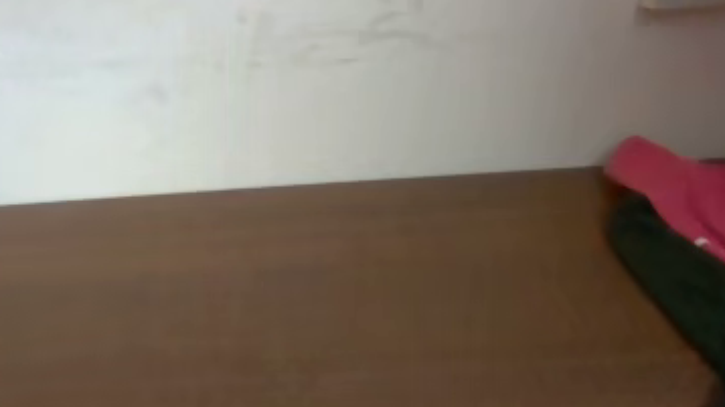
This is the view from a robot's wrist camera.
The distance from the camera to the spot at (88, 389) is 35.7 centimetres.
The camera depth at the spot at (442, 221) is 55.8 centimetres.
For the spot at (596, 262) versus the spot at (152, 144), closer to the camera is the spot at (596, 262).
Of the two, the spot at (721, 379) and the spot at (535, 163), the one nearest the camera is the spot at (721, 379).
The distance from the camera to the spot at (428, 35) is 59.9 centimetres.
